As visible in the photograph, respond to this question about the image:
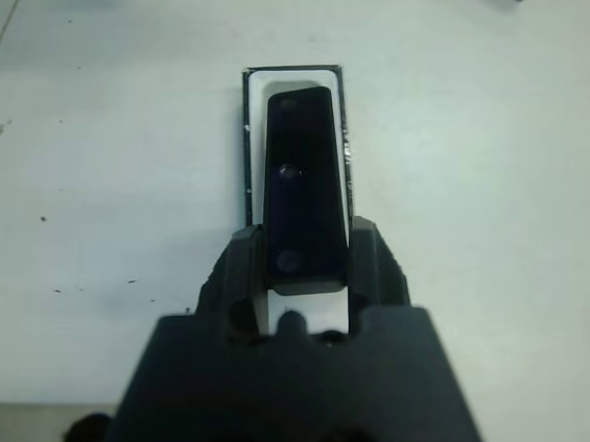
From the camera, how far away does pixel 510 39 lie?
0.19 m

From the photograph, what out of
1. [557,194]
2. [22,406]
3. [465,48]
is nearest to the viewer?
[22,406]

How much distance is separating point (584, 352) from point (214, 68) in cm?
24.6

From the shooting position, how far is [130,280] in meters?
0.16

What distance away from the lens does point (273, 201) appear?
12.7 centimetres

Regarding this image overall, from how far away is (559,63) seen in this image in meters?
0.18

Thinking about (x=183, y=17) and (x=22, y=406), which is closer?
(x=22, y=406)

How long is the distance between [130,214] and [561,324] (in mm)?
226

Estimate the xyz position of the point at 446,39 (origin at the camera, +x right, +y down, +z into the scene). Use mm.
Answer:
(89, -107, 187)

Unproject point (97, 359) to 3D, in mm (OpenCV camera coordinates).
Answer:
(-95, 67, 147)

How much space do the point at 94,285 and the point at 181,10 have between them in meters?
0.17

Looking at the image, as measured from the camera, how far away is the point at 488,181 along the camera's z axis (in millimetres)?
165

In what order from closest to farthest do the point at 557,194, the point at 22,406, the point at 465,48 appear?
the point at 22,406 < the point at 557,194 < the point at 465,48

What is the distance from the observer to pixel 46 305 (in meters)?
0.15

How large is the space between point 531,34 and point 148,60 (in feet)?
0.74

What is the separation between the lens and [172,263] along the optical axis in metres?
0.16

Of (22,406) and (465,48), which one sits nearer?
(22,406)

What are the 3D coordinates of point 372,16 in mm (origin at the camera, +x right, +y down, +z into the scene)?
(46, -122, 191)

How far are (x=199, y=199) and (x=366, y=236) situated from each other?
0.10 meters

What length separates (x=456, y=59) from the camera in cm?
18.3

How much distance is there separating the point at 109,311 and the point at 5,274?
5.9 cm

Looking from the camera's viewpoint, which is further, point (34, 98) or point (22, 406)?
point (34, 98)

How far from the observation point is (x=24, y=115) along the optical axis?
0.587ft
